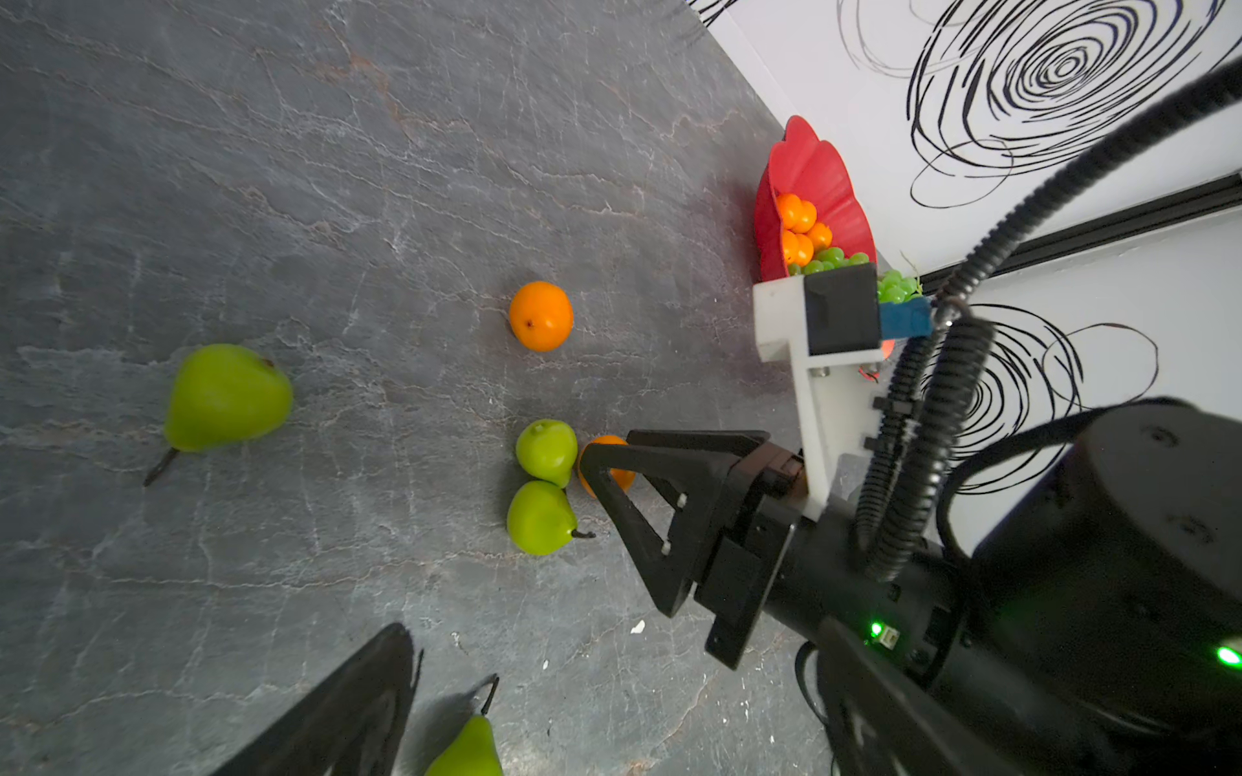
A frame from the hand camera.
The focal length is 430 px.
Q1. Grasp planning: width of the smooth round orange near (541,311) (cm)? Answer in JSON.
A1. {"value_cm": 3.2}

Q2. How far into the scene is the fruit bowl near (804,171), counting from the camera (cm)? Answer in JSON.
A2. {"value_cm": 47.1}

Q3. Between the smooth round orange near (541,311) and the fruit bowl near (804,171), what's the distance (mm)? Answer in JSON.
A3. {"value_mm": 398}

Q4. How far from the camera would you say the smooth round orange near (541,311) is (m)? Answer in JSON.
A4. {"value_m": 0.216}

